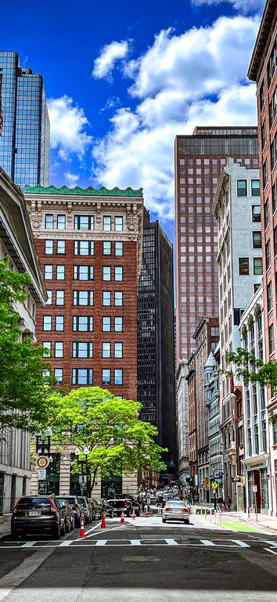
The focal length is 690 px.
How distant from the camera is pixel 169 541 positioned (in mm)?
23741

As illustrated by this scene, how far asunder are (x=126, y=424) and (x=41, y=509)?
32.2 m

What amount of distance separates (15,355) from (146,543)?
7754mm

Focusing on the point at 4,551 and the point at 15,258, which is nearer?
the point at 4,551

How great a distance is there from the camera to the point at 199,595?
1142 cm

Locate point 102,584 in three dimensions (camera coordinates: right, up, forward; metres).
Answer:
(-0.69, -5.35, 12.79)

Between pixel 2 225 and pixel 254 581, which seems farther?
pixel 2 225

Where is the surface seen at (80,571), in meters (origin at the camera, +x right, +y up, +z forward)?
(-1.28, -5.94, 14.91)

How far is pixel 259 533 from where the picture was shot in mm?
31189

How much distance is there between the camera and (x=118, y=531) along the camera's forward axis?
30.0m

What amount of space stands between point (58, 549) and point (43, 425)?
15.9 metres

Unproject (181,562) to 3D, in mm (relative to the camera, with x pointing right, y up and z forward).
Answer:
(1069, -6438, 16695)

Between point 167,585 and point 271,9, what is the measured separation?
50.0 meters

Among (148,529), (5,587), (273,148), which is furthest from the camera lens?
(273,148)

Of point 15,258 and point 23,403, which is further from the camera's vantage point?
point 15,258

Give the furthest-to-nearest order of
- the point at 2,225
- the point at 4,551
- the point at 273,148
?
1. the point at 273,148
2. the point at 2,225
3. the point at 4,551

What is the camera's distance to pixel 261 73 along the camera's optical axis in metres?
60.3

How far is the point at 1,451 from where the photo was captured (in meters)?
46.5

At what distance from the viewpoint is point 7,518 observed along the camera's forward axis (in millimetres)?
42289

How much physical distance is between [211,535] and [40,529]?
737cm

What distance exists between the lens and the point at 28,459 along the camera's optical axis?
61577 mm

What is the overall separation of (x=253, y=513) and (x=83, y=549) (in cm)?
4534

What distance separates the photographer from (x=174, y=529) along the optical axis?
1268 inches
